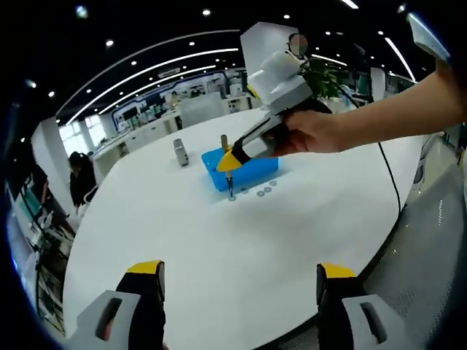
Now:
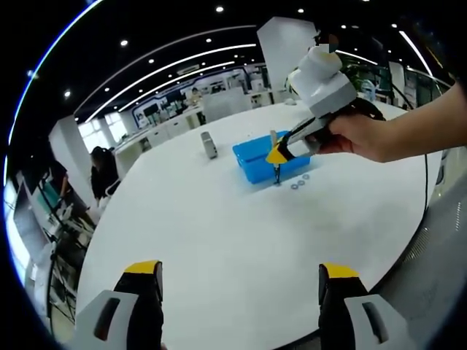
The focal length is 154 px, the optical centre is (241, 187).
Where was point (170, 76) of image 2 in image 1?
[151, 79]
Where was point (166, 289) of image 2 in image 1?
hidden
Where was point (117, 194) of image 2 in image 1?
[95, 201]
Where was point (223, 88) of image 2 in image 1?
[203, 92]
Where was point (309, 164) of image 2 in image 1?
[277, 170]
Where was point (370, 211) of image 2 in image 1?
[338, 217]
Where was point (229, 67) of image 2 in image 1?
[210, 71]
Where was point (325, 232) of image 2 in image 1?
[289, 239]
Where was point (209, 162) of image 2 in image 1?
[180, 169]
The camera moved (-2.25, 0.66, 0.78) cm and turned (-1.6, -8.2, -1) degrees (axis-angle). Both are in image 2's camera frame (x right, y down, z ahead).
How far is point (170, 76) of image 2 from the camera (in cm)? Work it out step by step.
Same point in image 1: (151, 79)
Lens distortion: too large to triangulate
Estimated depth ≈ 377.0 cm
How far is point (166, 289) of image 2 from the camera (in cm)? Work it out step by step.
Same point in image 1: hidden, so can't triangulate
Estimated depth ≈ 18.3 cm
